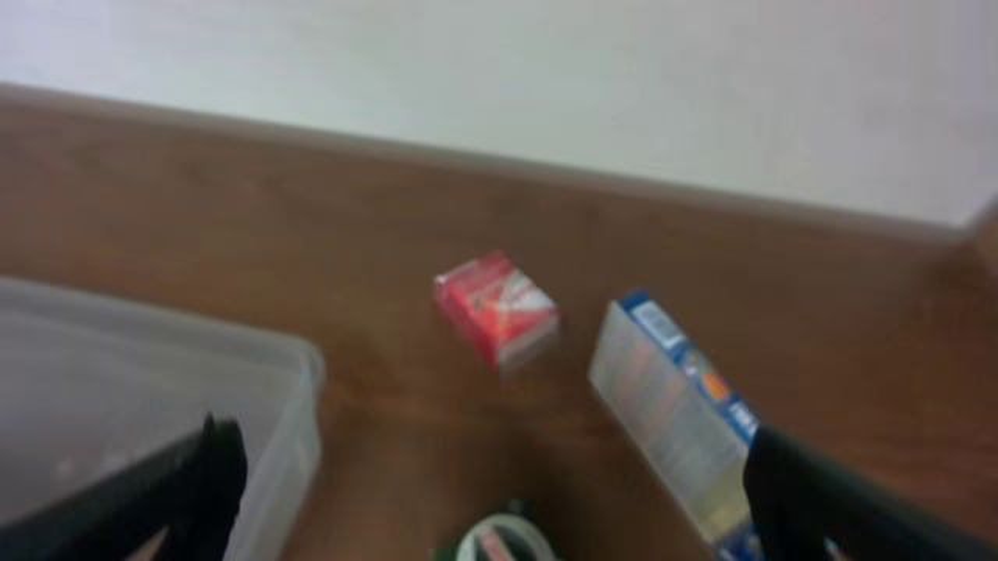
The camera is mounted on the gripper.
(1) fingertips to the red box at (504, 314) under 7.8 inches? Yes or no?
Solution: no
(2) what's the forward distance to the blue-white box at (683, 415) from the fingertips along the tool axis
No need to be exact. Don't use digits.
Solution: seven inches
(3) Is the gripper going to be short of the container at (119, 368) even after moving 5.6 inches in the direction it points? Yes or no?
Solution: yes
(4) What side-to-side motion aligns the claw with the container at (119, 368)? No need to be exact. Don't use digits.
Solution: eleven inches left
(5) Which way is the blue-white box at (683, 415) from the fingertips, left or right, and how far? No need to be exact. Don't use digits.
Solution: four inches right
